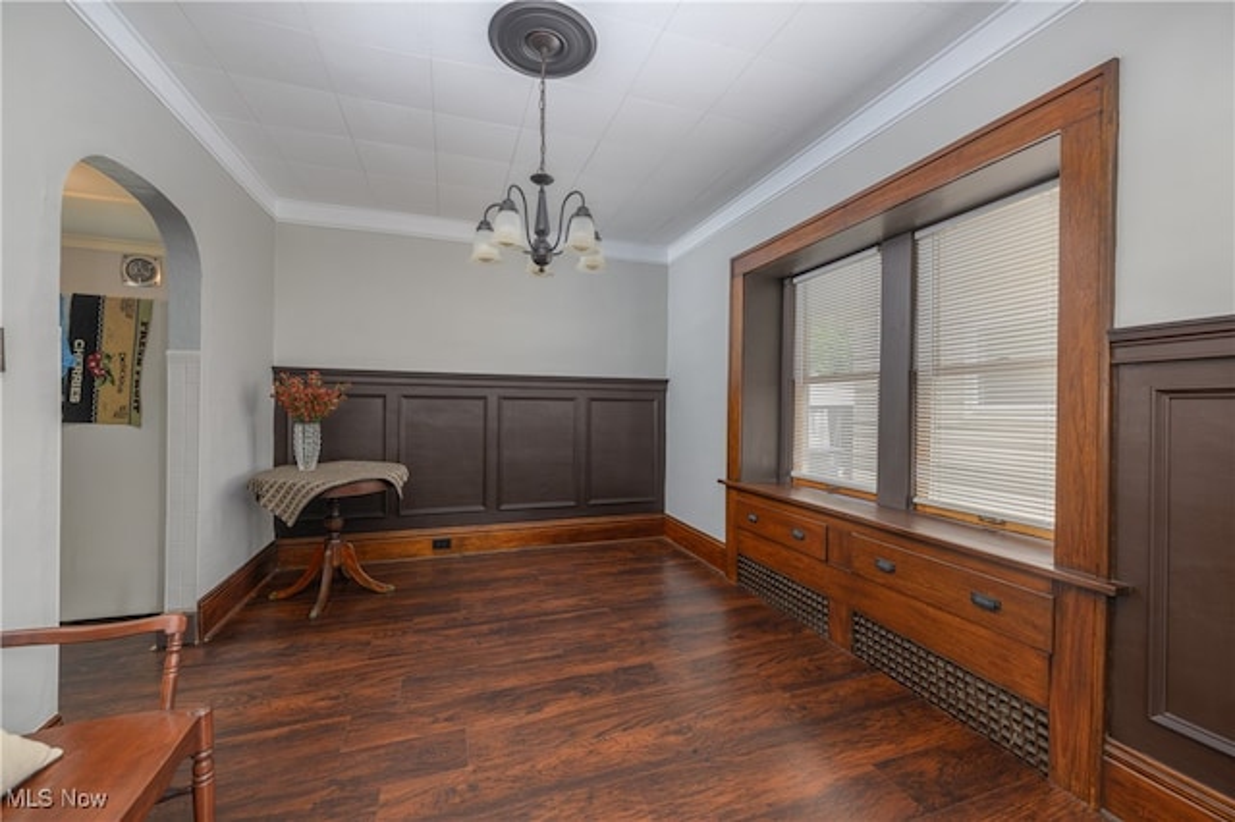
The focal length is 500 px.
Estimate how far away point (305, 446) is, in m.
3.24
